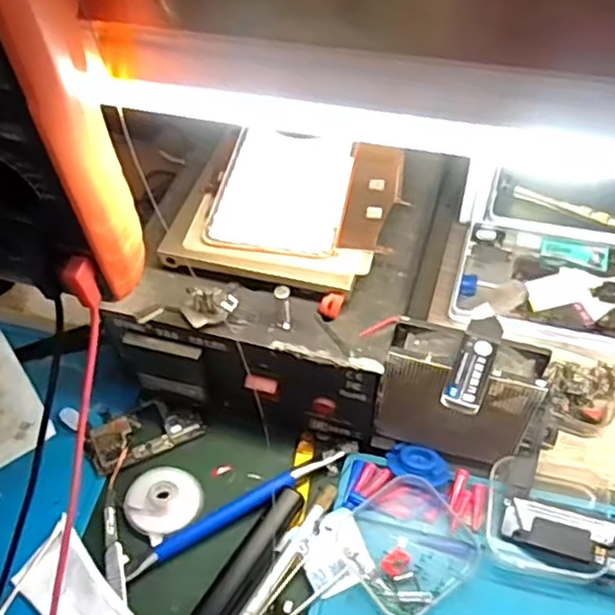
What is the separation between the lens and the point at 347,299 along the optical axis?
1.228 ft

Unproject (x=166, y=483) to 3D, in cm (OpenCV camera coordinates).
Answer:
(-8.4, 10.5, 39.6)

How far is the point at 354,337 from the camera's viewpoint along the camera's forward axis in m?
0.367

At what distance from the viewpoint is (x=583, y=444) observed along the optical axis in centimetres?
42.0

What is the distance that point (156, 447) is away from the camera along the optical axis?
41.7 cm

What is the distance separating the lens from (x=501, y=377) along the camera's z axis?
34.5 cm

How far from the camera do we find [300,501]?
0.385 metres

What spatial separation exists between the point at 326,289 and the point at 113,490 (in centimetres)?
17.6

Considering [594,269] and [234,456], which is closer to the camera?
[234,456]

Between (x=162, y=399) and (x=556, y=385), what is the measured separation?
0.248 metres

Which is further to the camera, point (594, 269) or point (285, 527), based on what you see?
point (594, 269)

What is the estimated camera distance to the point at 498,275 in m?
0.504

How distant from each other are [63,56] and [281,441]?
261 millimetres

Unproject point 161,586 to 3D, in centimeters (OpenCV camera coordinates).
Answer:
(-8.1, 15.5, 36.3)

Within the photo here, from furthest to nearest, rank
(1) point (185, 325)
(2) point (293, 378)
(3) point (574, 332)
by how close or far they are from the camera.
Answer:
(3) point (574, 332)
(2) point (293, 378)
(1) point (185, 325)

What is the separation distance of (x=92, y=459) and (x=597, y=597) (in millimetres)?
295

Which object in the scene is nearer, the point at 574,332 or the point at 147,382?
the point at 147,382

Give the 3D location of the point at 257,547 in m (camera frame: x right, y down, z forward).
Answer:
(-0.028, 0.134, 0.367)

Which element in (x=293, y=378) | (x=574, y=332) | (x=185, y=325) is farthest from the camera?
(x=574, y=332)

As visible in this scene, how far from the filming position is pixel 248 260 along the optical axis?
1.246 feet

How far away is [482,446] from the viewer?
38.3cm

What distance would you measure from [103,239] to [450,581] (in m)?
0.248
